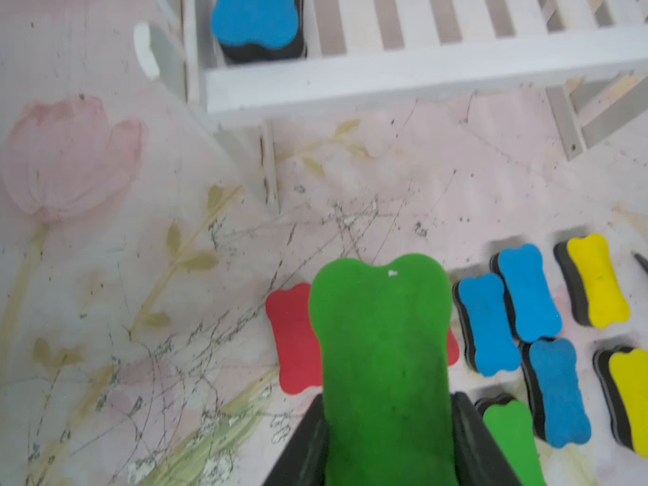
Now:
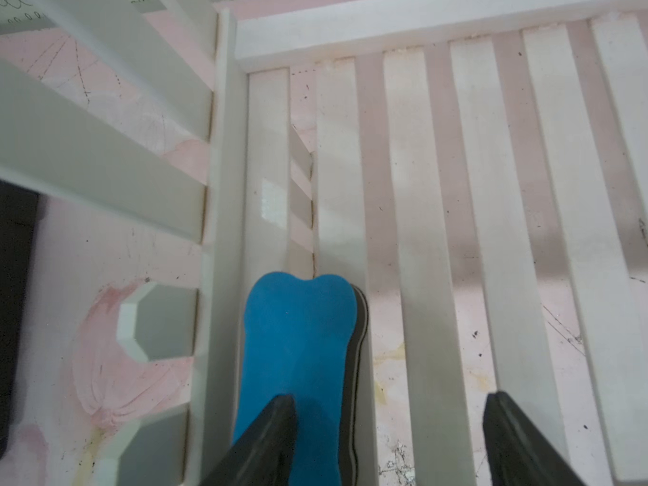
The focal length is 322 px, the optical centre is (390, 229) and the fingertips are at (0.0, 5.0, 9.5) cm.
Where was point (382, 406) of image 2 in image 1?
[322, 177]
